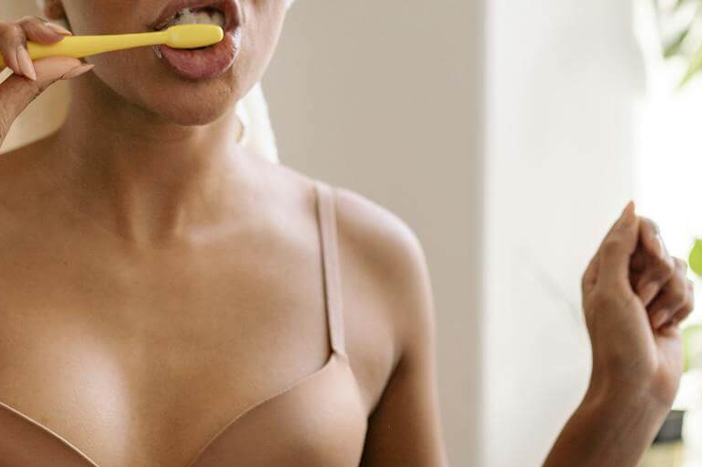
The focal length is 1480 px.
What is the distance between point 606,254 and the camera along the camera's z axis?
1019mm

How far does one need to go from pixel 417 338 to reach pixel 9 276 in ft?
1.05

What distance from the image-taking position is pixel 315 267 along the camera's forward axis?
108 cm

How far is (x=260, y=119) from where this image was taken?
1.18 metres

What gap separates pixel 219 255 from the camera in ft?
3.43

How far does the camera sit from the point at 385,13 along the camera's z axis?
167 cm

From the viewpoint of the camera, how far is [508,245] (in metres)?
1.64

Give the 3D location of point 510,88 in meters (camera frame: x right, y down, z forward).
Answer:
(0.18, -0.16, 1.63)

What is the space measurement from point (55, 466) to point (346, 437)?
21 centimetres

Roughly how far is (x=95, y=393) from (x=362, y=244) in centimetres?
26

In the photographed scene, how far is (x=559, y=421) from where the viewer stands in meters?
1.78

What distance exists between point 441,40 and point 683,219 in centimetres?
57

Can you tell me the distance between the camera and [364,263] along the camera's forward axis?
1119 millimetres

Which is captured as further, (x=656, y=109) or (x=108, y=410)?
(x=656, y=109)

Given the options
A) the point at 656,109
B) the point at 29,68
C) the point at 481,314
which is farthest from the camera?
the point at 656,109

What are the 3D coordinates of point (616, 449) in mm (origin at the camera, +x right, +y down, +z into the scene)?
(186, 151, 1049)

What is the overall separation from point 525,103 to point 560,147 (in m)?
0.10

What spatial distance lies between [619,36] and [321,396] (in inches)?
38.2

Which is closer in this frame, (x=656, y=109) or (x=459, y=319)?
(x=459, y=319)

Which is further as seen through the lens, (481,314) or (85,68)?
(481,314)

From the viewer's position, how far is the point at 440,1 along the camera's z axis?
5.31ft

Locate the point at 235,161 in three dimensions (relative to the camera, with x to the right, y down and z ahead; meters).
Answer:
(-0.08, -0.05, 1.09)

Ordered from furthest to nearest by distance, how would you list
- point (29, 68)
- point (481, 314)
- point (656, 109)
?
point (656, 109) > point (481, 314) > point (29, 68)
